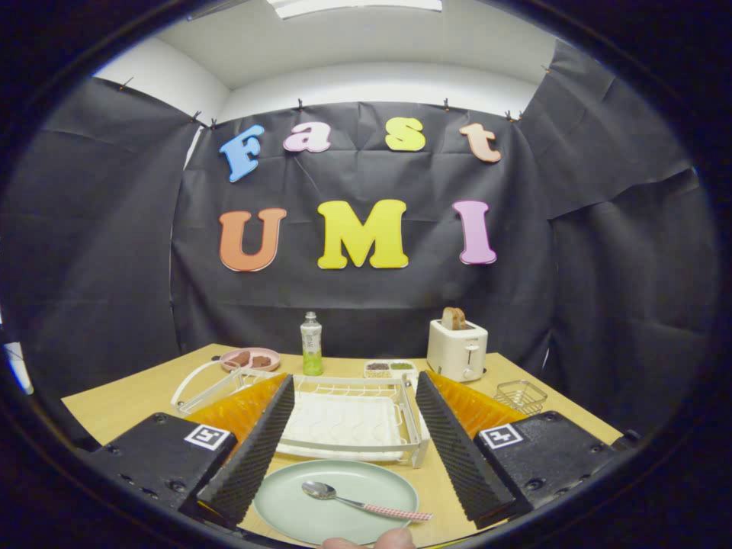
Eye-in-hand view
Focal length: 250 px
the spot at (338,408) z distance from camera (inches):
18
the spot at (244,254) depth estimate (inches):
37
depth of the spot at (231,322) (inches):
37
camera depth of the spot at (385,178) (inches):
37
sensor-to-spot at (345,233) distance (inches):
37
